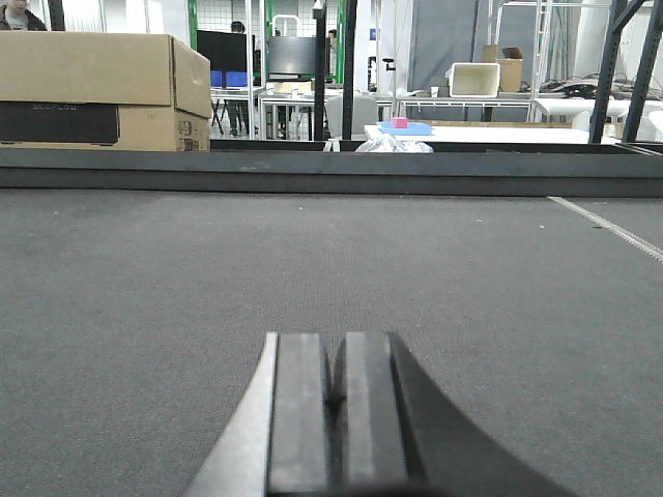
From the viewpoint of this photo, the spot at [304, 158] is 95 cm away.
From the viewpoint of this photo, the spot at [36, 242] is 69 cm away.
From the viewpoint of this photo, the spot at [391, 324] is 49 cm away.
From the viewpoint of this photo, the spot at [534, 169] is 95 cm away.
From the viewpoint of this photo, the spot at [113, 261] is 63 cm away.
